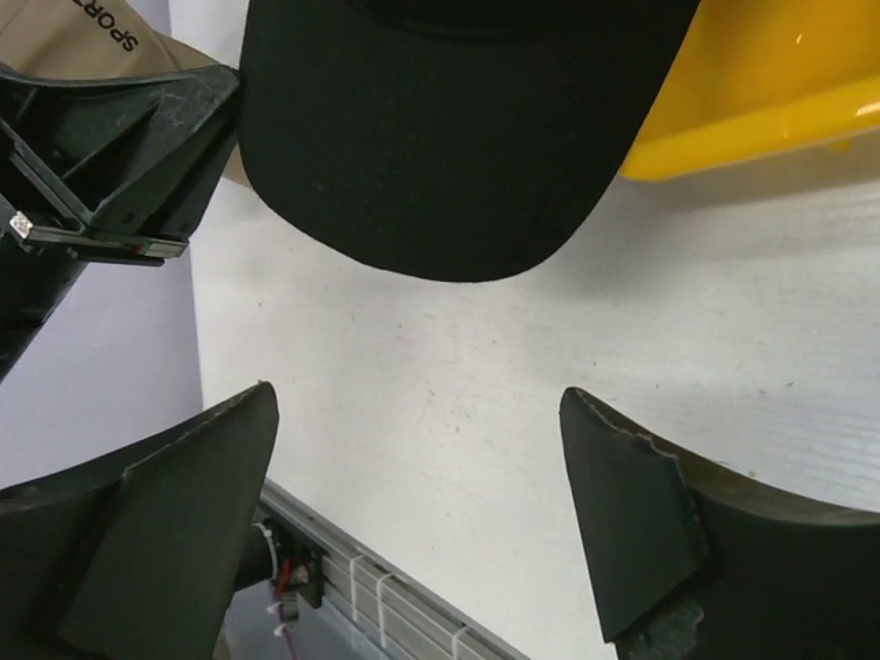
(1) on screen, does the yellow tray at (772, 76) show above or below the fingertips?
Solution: In the frame, the yellow tray at (772, 76) is above the fingertips.
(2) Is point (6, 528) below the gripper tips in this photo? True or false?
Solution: True.
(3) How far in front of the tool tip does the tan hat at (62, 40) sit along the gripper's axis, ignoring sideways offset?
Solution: Approx. 31.1 centimeters.
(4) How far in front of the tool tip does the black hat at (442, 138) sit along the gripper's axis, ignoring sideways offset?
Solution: Approx. 7.5 centimeters.
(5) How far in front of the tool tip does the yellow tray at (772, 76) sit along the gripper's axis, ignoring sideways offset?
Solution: Approx. 12.1 centimeters.
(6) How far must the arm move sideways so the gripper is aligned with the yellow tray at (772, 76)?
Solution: Best guess: 13.0 centimeters right.
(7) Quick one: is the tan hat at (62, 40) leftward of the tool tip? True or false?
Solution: true
